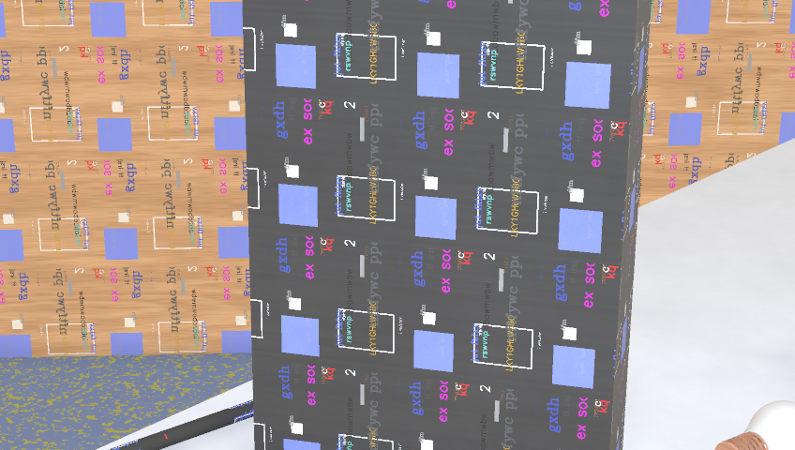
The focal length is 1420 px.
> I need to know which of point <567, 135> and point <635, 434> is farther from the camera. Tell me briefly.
Point <635, 434>, it's more distant.
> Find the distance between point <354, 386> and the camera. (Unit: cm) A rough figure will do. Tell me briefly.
I'd say 60 cm.
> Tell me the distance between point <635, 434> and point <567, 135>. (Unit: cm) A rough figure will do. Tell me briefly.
Close to 18 cm.
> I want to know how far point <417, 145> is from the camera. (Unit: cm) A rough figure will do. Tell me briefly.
It's 56 cm away.
